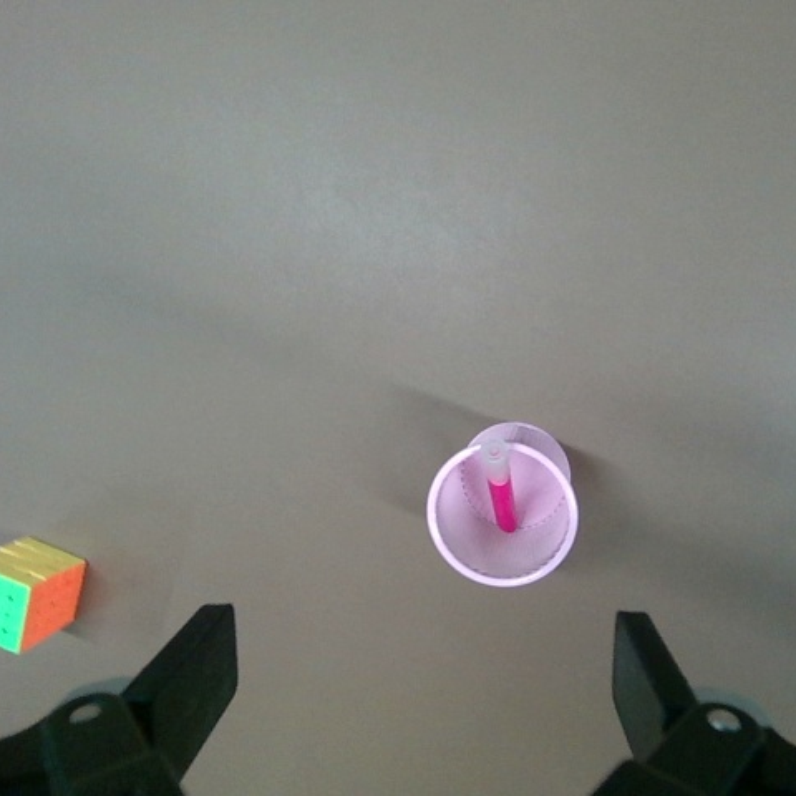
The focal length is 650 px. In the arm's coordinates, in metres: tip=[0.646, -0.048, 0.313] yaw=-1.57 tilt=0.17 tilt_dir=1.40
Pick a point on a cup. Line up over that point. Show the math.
Cup: at (460, 558)
Where the gripper would land: (524, 465)
Error right in the image: about -0.034 m
Error up in the image: about -0.046 m
Image right, in the arm's axes = (cos(yaw), sin(yaw)) = (cos(-1.57), sin(-1.57)) = (0.001, -1.000)
Image up, in the arm's axes = (-sin(yaw), cos(yaw)) = (1.000, 0.001)
Move = error right * image right + error up * image up = -0.034 * (0.001, -1.000) + (-0.046) * (1.000, 0.001) = (-0.046, 0.034) m
New position = tip + move = (0.646, -0.048) + (-0.046, 0.034) = (0.600, -0.014) m
Length of the move = sqrt((-0.046)^2 + 0.034^2) = 0.057 m
Lined up before moving (within 0.02 m)? 0.057 >= 0.02, so no
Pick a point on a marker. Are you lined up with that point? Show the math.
Marker: at (499, 496)
Where the gripper would land: (524, 465)
Error right in the image: about -0.010 m
Error up in the image: about -0.011 m
Image right, in the arm's axes = (cos(yaw), sin(yaw)) = (cos(-1.57), sin(-1.57)) = (0.001, -1.000)
Image up, in the arm's axes = (-sin(yaw), cos(yaw)) = (1.000, 0.001)
Move = error right * image right + error up * image up = -0.010 * (0.001, -1.000) + (-0.011) * (1.000, 0.001) = (-0.011, 0.010) m
New position = tip + move = (0.646, -0.048) + (-0.011, 0.010) = (0.635, -0.038) m
Length of the move = sqrt((-0.011)^2 + 0.010^2) = 0.015 m
Lined up (within 0.02 m)? 0.015 < 0.02, so yes
